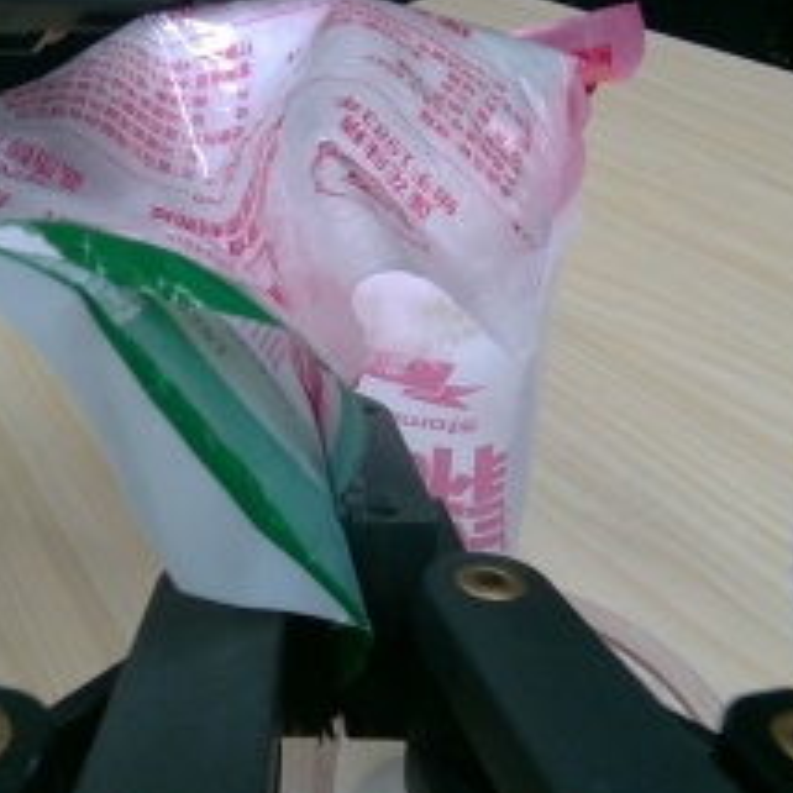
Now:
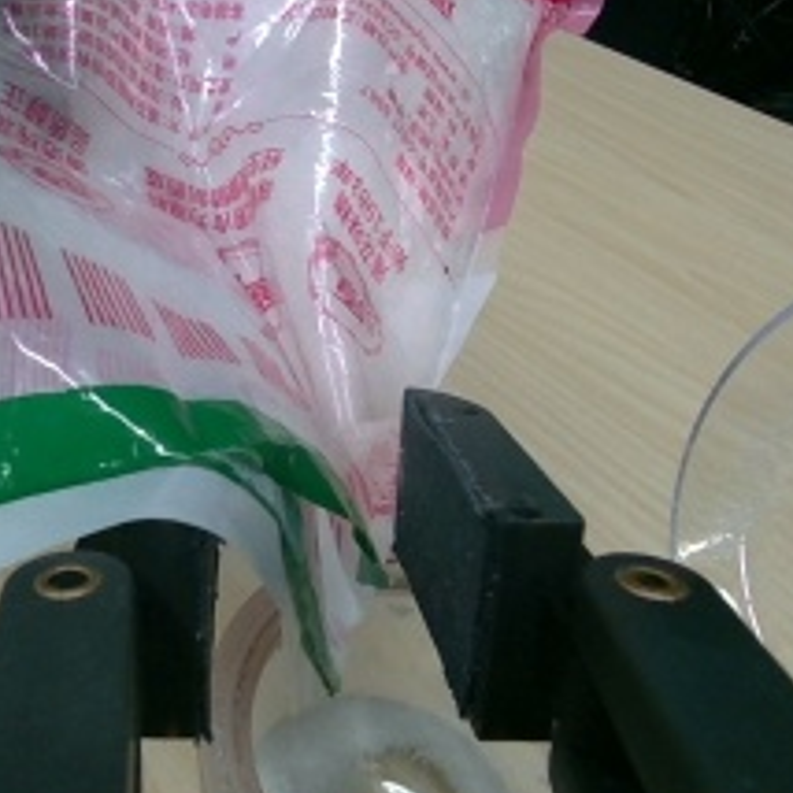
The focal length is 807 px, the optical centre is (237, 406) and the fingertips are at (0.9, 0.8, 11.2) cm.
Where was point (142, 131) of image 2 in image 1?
[150, 178]
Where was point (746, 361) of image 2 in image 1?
out of view
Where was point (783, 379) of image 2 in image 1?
out of view
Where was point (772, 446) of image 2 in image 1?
out of view
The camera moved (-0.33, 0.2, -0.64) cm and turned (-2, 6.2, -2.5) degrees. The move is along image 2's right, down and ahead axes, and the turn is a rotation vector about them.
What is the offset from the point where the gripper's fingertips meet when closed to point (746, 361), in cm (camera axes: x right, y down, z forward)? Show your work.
Match in image 1: out of view, so can't triangulate
Depth ≈ 12.8 cm
Right of the camera = (x − centre x) × depth / focal length = (746 − 237) × 12.8 / 807 = 8.1 cm
Down from the camera = (y − centre y) × depth / focal length = (361 − 406) × 12.8 / 807 = -0.7 cm
Offset = (right, down, depth) − fingertips = (8.1, -0.7, 12.8) − (0.9, 0.8, 11.2) = (7.2, -1.5, 1.6) cm
Would the fingertips close on that exact spot? no
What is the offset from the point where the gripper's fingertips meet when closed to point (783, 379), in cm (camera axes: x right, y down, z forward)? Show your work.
Match in image 1: out of view, so can't triangulate
Depth ≈ 12.8 cm
Right of the camera = (x − centre x) × depth / focal length = (783 − 237) × 12.8 / 807 = 8.7 cm
Down from the camera = (y − centre y) × depth / focal length = (379 − 406) × 12.8 / 807 = -0.4 cm
Offset = (right, down, depth) − fingertips = (8.7, -0.4, 12.8) − (0.9, 0.8, 11.2) = (7.8, -1.2, 1.6) cm
Would the fingertips close on that exact spot? no
